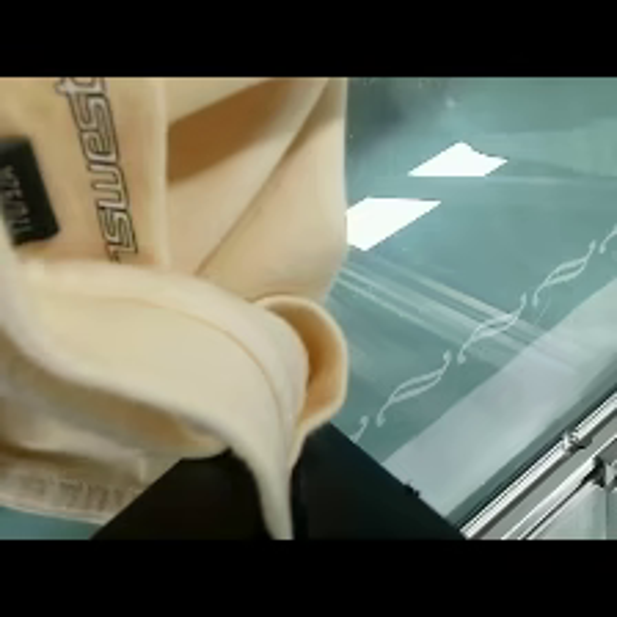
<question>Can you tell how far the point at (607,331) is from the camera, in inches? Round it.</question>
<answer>roughly 10 inches</answer>
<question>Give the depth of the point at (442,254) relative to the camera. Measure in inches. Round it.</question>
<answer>roughly 7 inches</answer>
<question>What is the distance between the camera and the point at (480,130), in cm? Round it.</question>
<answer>roughly 18 centimeters</answer>
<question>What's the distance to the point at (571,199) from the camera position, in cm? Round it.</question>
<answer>roughly 21 centimeters</answer>
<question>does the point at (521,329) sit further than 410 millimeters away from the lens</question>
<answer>no</answer>
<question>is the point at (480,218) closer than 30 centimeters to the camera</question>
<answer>yes</answer>
